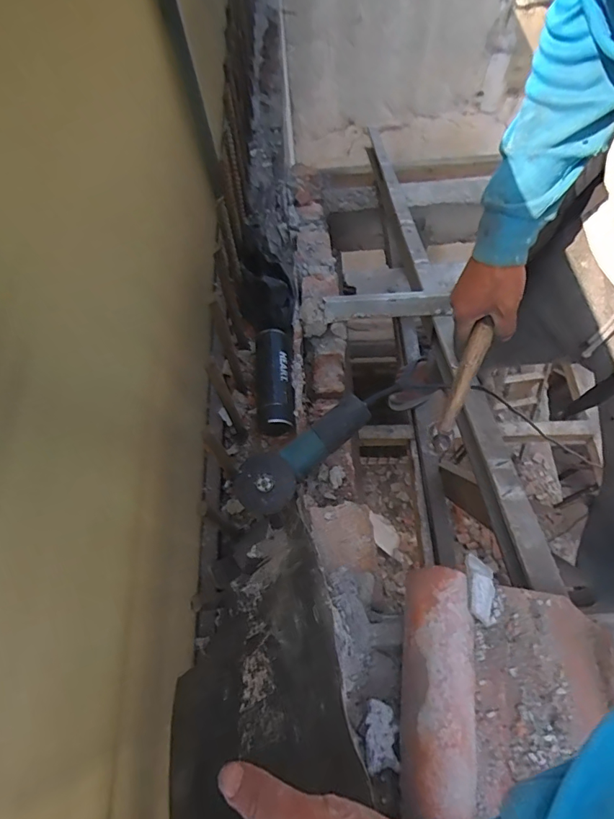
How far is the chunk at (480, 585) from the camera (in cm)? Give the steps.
Opposite edges: (478, 558), (484, 625)
Real size ≈ 7.5 cm
Apparent size = √((484 - 478)² + (625 - 558)²) = 67 px
Focal length ≈ 450 px
Distance from the camera = focal length × real size / apparent size = 450 × 7.5 / 67 = 50.4 cm
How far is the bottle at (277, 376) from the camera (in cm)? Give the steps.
Opposite edges: (269, 329), (277, 436)
Real size ≈ 22.1 cm
Apparent size = √((277 - 269)² + (436 - 329)²) = 107 px
Distance from the camera = focal length × real size / apparent size = 450 × 22.1 / 107 = 92.9 cm
